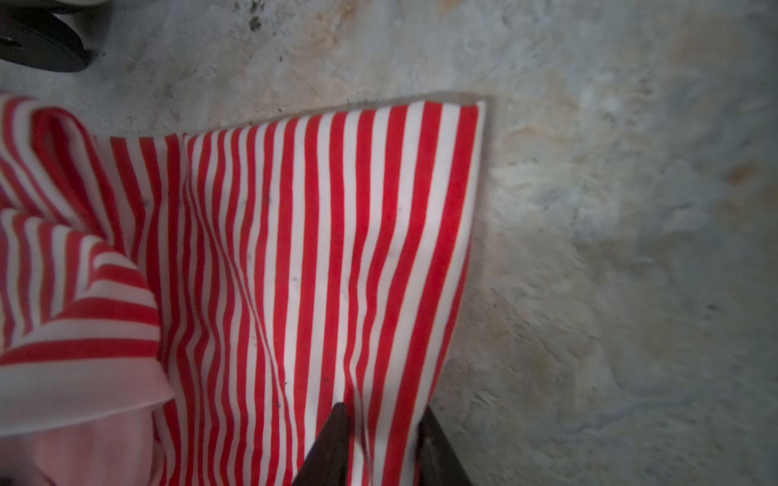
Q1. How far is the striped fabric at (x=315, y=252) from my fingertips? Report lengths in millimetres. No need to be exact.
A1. 58 mm

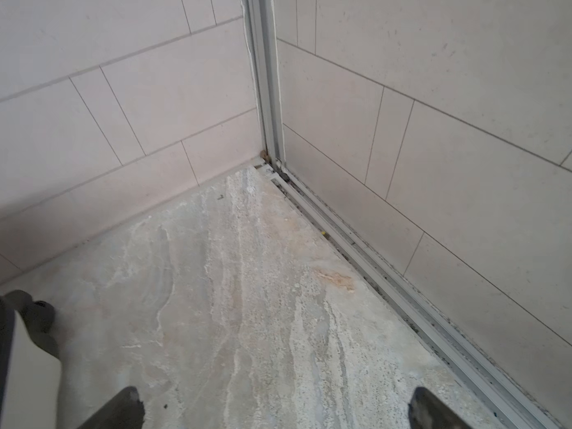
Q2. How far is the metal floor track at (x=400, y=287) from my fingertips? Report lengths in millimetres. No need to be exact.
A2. 335 mm

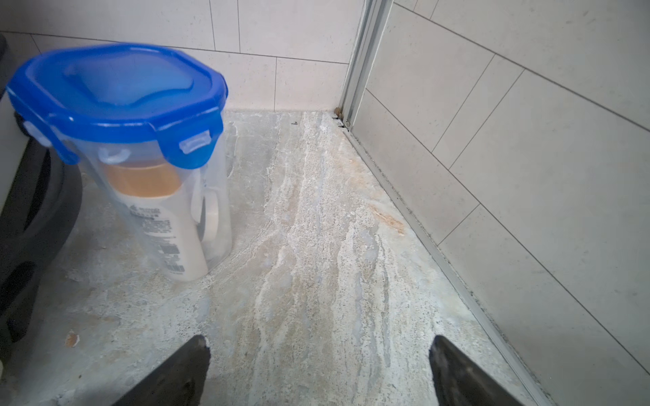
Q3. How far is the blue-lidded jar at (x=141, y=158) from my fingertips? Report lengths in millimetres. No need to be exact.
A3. 111 mm

